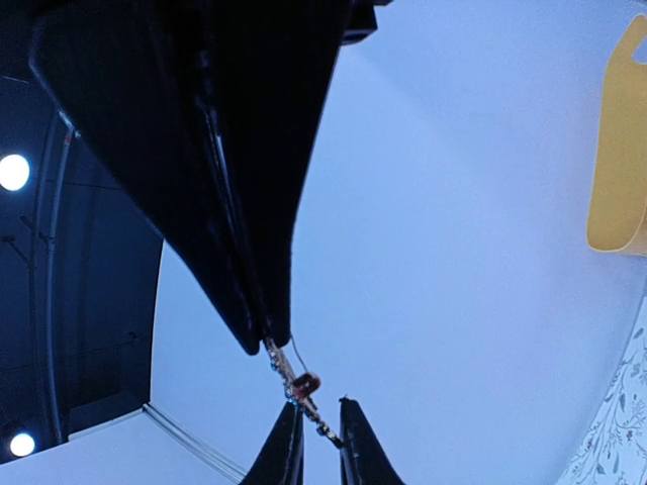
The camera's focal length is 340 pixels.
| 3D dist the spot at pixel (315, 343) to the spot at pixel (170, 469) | 0.494 meters |
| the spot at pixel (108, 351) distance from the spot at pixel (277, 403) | 2.543 meters |
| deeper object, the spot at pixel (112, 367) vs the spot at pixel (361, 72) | The spot at pixel (112, 367) |
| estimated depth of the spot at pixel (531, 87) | 0.452 meters |
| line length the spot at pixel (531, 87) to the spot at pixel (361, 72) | 0.302 meters |
